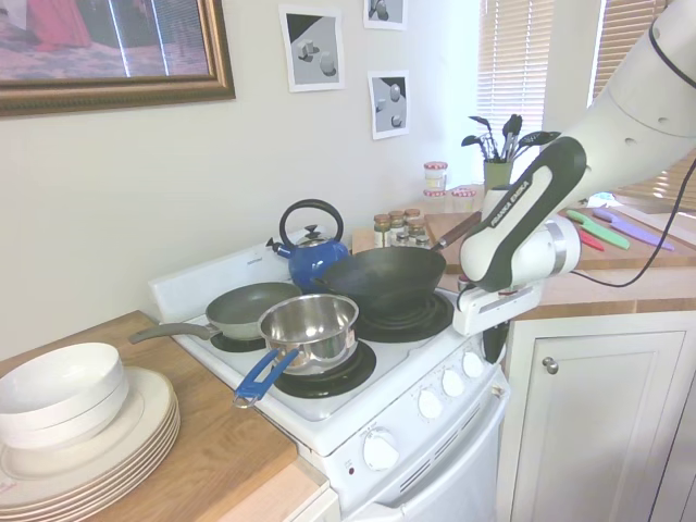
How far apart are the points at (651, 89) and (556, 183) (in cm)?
12.0
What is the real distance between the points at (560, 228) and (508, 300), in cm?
20.0
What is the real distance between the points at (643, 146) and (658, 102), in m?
0.044
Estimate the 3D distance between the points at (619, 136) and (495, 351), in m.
0.479
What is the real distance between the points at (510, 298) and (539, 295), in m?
0.077
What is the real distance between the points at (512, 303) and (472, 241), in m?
0.234
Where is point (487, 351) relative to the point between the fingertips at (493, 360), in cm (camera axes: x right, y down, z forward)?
-1.4, -1.9, -1.1
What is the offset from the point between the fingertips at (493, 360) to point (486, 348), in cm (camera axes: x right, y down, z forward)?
-1.7, -2.6, -1.2
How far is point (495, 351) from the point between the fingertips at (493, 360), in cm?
3.3
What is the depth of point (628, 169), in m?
0.451
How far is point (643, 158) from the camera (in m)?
0.438
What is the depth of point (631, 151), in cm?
43.8
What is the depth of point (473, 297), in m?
0.722
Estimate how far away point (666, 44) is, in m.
0.383
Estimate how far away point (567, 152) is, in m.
0.467
